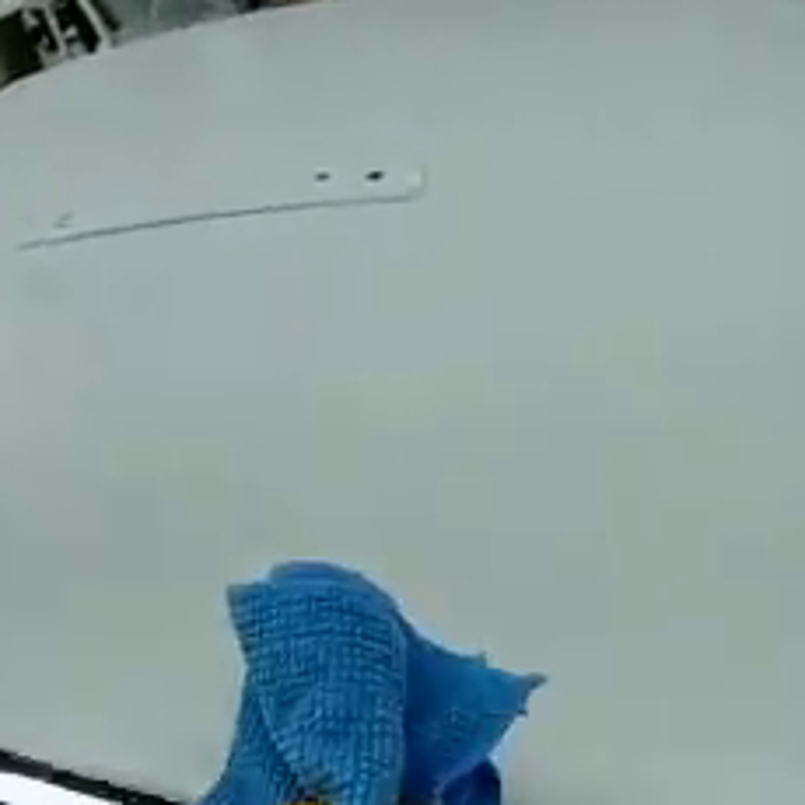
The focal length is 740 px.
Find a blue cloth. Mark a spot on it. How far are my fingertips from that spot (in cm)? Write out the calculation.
Where the fingertips would meet: at (376, 784), depth ≈ 12.8 cm
Blue cloth: at (365, 719), depth ≈ 10.8 cm
Ahead = object depth − fingertip depth = 10.8 − 12.8 = -2.0 cm
Right of the fingertips ≈ -0.4 cm
Down from the fingertips ≈ -2.0 cm
Straight-line distance = √(ahead² + right² + down²) = √((-2.0)² + (-0.4)² + (-2.0)²) = 2.9 cm
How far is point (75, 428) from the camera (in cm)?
33.5
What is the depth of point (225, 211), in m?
0.446
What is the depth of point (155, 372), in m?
0.347
